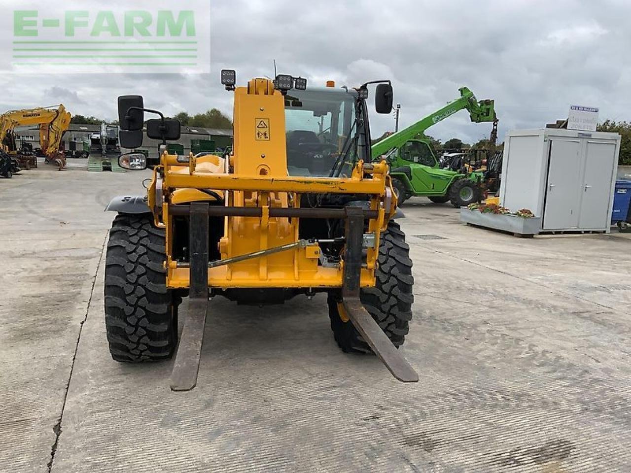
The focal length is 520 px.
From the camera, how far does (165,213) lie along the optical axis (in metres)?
3.14

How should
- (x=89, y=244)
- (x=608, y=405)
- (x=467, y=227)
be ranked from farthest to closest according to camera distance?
(x=467, y=227) > (x=89, y=244) > (x=608, y=405)

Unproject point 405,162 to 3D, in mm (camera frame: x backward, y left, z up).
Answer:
(-15445, -2686, 2215)

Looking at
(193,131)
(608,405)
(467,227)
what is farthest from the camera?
(193,131)

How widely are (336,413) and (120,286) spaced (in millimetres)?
1606

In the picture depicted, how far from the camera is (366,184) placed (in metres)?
3.34

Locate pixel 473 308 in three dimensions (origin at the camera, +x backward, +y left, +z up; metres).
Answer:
(-5.36, -1.63, -0.74)

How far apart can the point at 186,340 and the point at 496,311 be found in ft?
11.4

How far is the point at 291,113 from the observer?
4637 millimetres

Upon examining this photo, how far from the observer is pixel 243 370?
11.9 feet

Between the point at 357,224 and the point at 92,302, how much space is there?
3114mm

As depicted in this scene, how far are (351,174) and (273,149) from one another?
3.38ft

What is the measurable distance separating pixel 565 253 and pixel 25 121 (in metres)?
26.9

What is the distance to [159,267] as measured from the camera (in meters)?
3.43

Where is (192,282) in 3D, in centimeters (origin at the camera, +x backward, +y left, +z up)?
(-327, 78, -29)

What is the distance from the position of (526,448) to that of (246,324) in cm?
250

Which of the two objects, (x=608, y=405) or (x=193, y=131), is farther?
(x=193, y=131)

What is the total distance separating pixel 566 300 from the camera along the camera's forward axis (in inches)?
228

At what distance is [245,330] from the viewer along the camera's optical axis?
4410 millimetres

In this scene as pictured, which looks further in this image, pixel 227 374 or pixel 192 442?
pixel 227 374

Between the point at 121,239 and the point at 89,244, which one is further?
the point at 89,244

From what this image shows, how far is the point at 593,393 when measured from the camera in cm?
351

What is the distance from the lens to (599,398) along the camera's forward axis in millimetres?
3439
